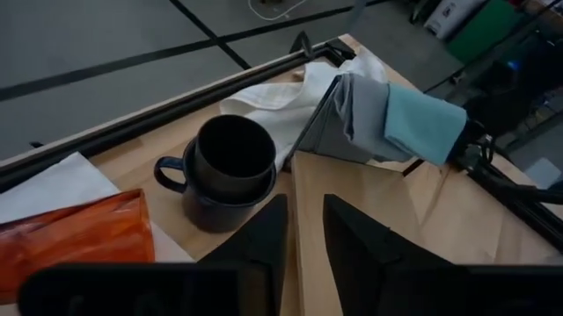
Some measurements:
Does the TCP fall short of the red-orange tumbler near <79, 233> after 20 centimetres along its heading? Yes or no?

no

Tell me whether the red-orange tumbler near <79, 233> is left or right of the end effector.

left

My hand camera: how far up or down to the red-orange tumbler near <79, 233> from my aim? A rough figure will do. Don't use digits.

eight centimetres down

